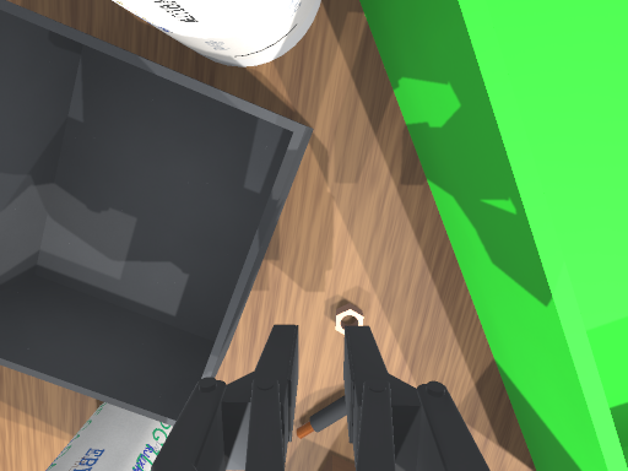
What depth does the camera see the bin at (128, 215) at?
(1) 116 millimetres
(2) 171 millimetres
2
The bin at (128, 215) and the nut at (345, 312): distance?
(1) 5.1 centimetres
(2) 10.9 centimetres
2
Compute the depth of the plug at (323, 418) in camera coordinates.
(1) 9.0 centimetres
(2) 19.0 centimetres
2
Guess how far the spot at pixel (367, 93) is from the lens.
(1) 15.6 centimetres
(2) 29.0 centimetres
1
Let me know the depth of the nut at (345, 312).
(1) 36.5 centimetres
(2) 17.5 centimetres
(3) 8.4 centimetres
2
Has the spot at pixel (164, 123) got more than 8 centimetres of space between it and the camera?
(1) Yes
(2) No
1
